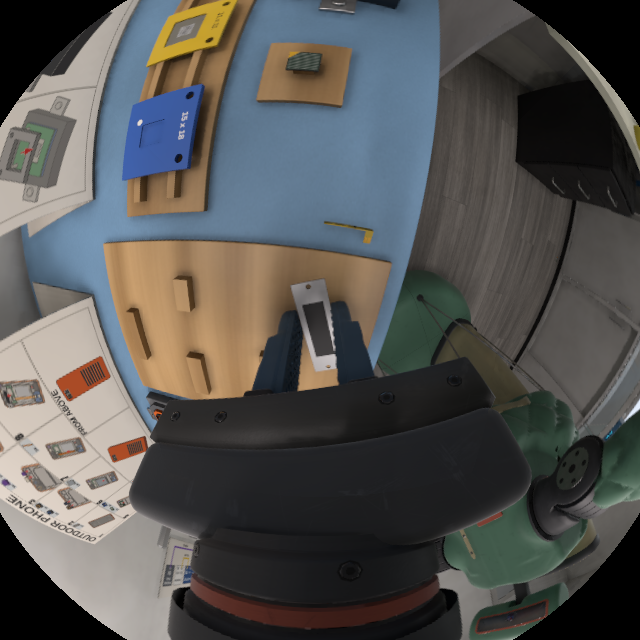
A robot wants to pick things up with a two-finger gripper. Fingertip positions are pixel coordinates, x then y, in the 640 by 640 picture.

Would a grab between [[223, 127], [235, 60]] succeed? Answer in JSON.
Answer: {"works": false, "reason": "misses"}

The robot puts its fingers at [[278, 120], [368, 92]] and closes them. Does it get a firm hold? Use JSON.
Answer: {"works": false, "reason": "misses"}

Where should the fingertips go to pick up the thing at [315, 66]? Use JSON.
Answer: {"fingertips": [[270, 68], [340, 69]]}

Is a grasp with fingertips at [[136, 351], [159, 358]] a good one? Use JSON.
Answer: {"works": true}

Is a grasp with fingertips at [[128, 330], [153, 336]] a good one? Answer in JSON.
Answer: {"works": true}

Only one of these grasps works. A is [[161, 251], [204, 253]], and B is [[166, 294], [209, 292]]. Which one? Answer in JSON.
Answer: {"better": "B", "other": "misses"}

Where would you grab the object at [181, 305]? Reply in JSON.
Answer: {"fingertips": [[166, 290], [207, 294]]}

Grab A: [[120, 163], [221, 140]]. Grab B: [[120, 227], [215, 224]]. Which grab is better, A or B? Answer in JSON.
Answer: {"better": "A", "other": "misses"}

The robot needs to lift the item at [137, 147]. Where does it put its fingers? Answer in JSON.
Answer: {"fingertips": [[121, 156], [222, 130]]}

